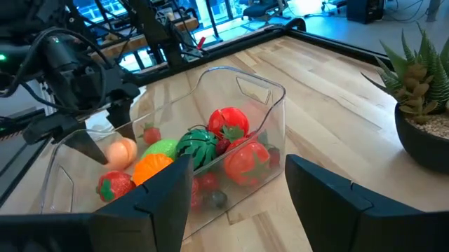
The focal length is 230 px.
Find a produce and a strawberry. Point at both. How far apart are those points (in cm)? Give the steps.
Produce: pixel (155, 162), depth ≈ 27.8 cm
Strawberry: pixel (151, 132), depth ≈ 41.2 cm
Difference across the image ≈ 5.6 cm
Depth difference = 41.2 − 27.8 = 13.4 cm
Straight-line distance = √(difference across the image² + depth difference²) = √(5.6² + 13.4²) = 14.5 cm
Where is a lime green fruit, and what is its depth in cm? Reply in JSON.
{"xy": [164, 146], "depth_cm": 32.5}
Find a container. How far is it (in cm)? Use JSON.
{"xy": [228, 87], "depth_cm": 36.8}
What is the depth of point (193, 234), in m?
0.251
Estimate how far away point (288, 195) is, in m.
0.258
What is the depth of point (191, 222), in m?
0.249
